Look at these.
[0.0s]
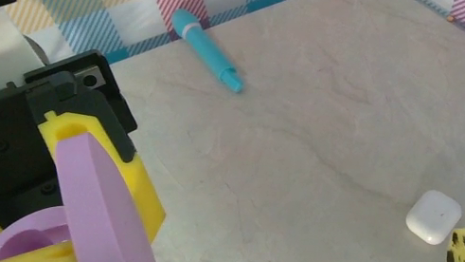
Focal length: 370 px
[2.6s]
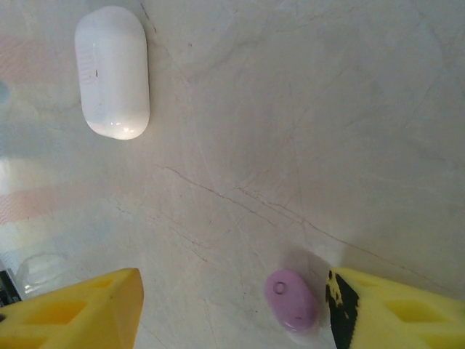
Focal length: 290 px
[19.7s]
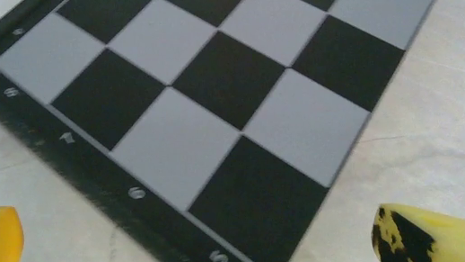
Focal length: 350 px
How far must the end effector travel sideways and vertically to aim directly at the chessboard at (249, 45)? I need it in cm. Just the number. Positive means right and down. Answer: [+2.6, -1.6]
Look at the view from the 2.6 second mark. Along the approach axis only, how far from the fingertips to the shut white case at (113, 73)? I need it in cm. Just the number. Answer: 6.4
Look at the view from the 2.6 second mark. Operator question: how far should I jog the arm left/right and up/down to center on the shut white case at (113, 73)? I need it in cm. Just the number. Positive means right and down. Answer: [-5.3, -5.8]
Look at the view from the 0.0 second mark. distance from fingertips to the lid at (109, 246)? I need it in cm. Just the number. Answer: 4.1
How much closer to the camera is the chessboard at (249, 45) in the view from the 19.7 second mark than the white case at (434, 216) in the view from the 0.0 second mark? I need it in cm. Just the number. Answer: 22.7
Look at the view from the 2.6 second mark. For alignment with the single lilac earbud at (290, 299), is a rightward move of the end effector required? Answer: yes
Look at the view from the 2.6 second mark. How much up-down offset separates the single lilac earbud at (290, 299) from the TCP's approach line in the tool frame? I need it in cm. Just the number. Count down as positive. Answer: +1.1
